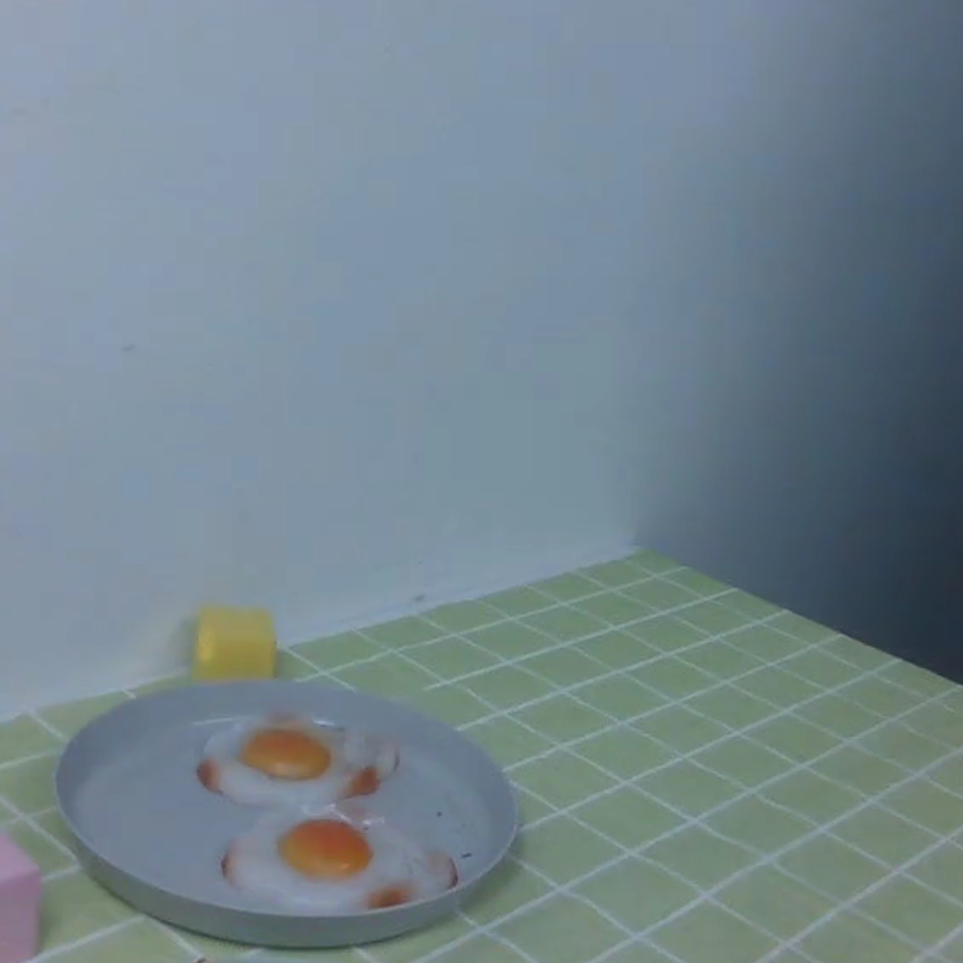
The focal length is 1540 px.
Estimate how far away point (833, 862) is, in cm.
73.1
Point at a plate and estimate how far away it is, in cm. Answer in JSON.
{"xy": [151, 823], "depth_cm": 64.9}
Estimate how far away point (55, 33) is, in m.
0.624
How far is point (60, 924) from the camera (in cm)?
57.7
